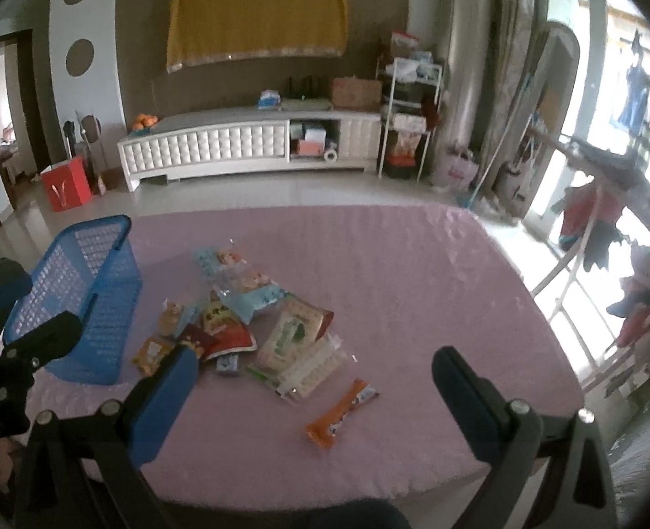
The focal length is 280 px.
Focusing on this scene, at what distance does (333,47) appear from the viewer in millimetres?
1358

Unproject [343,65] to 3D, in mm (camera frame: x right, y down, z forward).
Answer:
(135, -1294, 1485)

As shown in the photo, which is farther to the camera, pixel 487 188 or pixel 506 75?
pixel 487 188

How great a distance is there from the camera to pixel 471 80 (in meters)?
1.279

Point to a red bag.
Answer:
(66, 183)

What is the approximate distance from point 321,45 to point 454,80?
0.848 metres

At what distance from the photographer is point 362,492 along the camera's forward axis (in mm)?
221

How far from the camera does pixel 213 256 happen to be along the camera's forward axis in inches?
18.18

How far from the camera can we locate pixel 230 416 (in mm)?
275

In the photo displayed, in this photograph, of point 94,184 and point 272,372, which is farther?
point 94,184

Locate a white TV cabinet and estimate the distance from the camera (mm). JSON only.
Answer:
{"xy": [245, 148], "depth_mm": 1503}

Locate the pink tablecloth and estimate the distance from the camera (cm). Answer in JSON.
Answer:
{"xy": [405, 285], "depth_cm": 44.6}

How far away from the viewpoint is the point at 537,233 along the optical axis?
141.3 cm

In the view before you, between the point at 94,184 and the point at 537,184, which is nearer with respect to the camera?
the point at 537,184

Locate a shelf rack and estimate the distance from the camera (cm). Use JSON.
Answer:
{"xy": [410, 116], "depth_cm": 143.2}

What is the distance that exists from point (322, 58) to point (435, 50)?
752 mm

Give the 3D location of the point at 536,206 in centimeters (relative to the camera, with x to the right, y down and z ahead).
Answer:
(137.2, -37.6, 140.9)

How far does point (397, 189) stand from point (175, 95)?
1590mm

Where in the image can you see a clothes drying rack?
(594, 160)

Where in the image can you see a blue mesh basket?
(81, 294)

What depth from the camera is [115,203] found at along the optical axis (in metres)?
1.392

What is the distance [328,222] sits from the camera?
56.5 centimetres

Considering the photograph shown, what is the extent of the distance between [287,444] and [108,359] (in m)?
0.258
